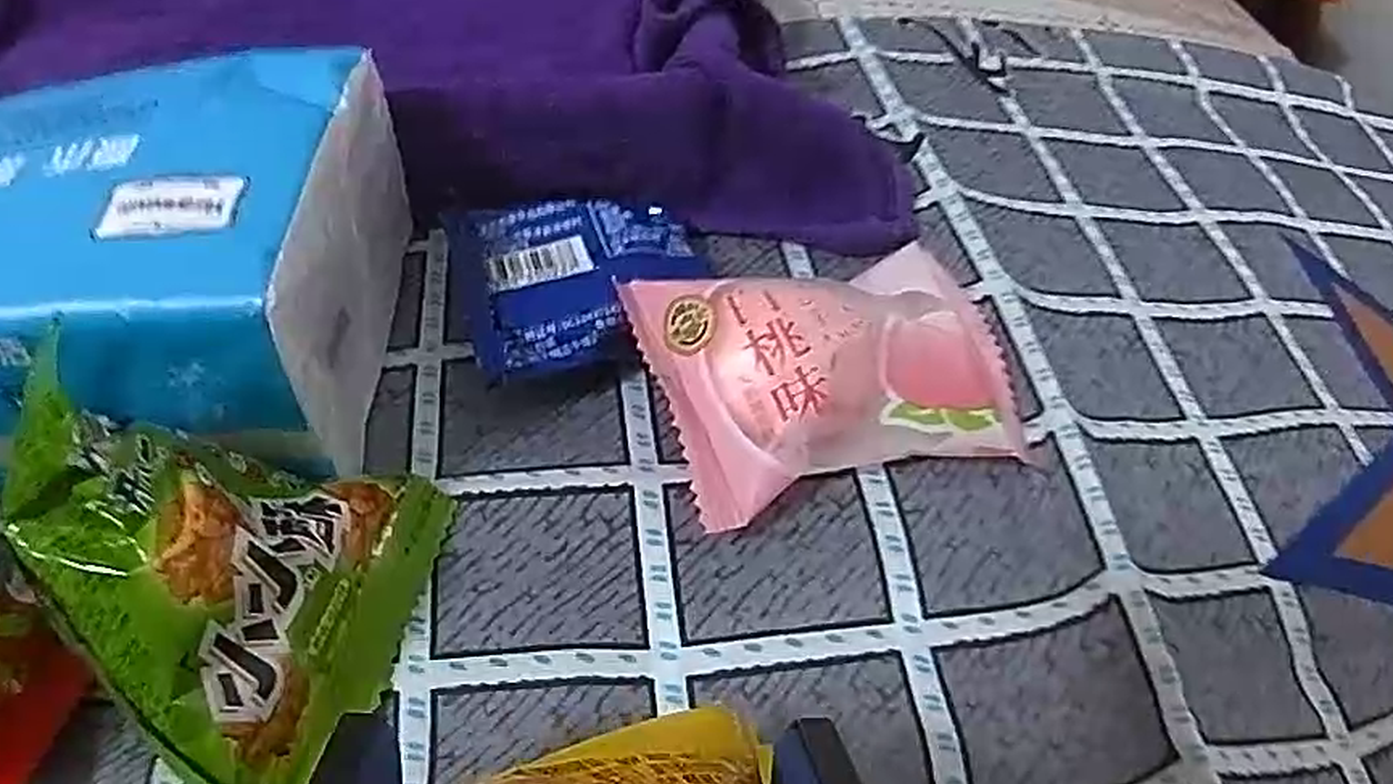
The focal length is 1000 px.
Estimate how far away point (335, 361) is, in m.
0.178
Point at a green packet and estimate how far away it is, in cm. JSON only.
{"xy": [231, 602], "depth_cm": 14.0}
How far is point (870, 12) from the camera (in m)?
0.321
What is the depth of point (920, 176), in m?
0.242
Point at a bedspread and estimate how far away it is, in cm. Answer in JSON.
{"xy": [1132, 683], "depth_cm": 14.9}
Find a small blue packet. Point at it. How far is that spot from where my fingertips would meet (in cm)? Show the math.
Where the fingertips would meet: pixel (595, 763), depth ≈ 12.9 cm
Small blue packet: pixel (553, 280), depth ≈ 20.2 cm
Ahead = object depth - fingertip depth = 20.2 - 12.9 = 7.3 cm
Right of the fingertips ≈ -0.8 cm
Down from the fingertips ≈ -8.0 cm
Total distance = sqrt(ahead^2 + right^2 + down^2) = sqrt(7.3^2 + (-0.8)^2 + (-8.0)^2) = 10.9 cm
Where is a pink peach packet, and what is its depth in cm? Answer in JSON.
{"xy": [810, 377], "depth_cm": 17.5}
